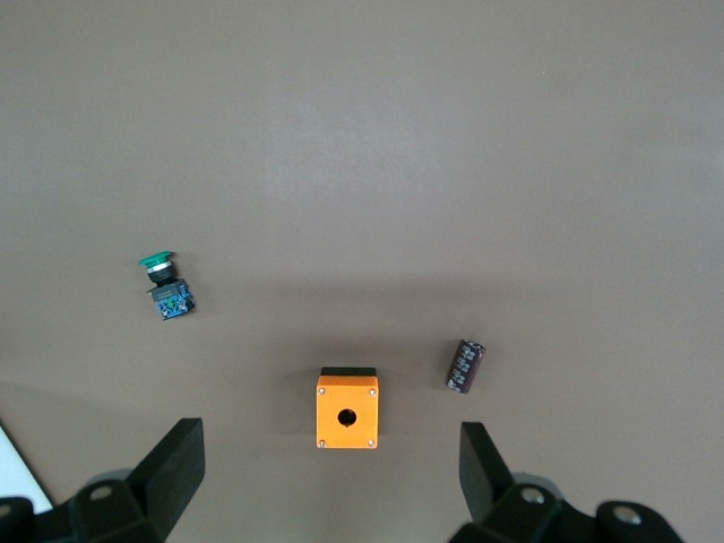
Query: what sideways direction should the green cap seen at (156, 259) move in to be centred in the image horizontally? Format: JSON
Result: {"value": "right"}
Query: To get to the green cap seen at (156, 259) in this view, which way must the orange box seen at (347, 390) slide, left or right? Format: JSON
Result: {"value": "left"}
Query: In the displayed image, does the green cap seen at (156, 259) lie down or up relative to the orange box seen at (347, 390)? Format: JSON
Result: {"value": "up"}
